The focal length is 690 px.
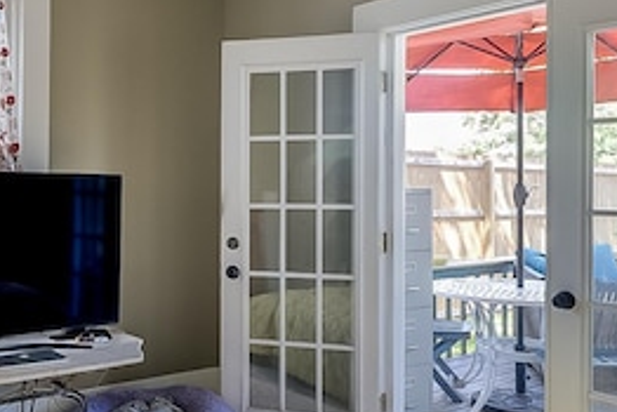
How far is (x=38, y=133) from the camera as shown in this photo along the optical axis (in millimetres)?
3178

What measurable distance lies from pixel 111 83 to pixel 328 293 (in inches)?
60.7

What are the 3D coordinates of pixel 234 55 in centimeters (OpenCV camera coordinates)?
(-39, -76, 351)

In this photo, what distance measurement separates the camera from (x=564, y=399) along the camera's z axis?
2.84 m

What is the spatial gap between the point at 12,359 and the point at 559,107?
2.29m

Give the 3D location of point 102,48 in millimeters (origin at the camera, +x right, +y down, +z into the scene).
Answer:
(-1076, -827, 3478)

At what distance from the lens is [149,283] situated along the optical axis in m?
3.72

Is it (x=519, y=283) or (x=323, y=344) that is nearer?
(x=323, y=344)

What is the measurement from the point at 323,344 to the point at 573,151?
1.41 metres

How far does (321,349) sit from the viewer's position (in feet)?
11.5

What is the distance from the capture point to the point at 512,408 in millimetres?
4511

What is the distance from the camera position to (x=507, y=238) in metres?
6.64

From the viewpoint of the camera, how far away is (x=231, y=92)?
352 centimetres

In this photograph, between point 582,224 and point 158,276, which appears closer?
point 582,224

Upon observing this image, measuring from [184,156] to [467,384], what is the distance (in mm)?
2512

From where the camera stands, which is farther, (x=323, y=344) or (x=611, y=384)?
(x=323, y=344)

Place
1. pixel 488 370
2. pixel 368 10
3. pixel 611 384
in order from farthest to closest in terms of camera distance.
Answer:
pixel 488 370
pixel 368 10
pixel 611 384

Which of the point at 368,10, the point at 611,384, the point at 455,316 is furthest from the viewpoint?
the point at 455,316

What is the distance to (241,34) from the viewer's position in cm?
398

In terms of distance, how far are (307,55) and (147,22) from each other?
3.01ft

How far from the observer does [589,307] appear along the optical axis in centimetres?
279

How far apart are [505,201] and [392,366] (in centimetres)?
349

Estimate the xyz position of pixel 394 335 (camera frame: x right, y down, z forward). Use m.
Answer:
(0.37, 0.61, 3.45)
